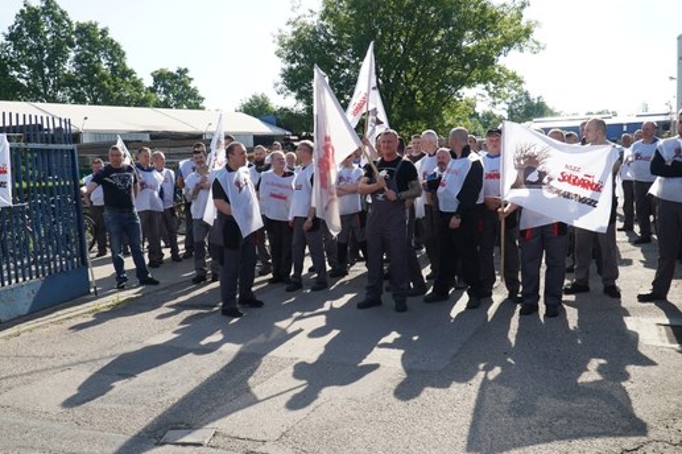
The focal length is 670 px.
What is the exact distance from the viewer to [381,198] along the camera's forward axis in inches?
309

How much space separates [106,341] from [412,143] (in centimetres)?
719

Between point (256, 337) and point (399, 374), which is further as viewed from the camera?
point (256, 337)

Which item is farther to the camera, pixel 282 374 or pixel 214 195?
pixel 214 195

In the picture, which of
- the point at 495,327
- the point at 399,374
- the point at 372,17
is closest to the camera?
the point at 399,374

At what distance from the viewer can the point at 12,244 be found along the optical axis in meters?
8.03

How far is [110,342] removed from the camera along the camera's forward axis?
7132mm

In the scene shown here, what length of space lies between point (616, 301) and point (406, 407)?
4052 millimetres

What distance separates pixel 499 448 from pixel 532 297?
11.5 feet

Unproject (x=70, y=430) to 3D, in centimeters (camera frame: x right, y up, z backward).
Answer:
(-196, -148, -481)

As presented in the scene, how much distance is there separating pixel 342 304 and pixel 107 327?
9.37 feet

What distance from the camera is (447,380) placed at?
553cm

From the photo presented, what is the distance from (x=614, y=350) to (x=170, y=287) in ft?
21.4

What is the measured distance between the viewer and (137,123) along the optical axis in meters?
29.0

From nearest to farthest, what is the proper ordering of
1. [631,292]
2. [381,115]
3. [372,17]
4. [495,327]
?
[495,327] → [631,292] → [381,115] → [372,17]

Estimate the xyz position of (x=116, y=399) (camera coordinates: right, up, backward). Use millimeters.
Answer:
(-1824, -1400, -5405)

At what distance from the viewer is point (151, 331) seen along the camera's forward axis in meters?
7.52

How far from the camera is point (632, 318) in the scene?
7.18m

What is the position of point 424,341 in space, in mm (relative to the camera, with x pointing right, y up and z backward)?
(827, -1138, -6701)

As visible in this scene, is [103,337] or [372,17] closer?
[103,337]

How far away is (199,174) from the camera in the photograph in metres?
11.5

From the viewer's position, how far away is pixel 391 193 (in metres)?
7.61

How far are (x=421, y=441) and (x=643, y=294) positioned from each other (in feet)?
15.2
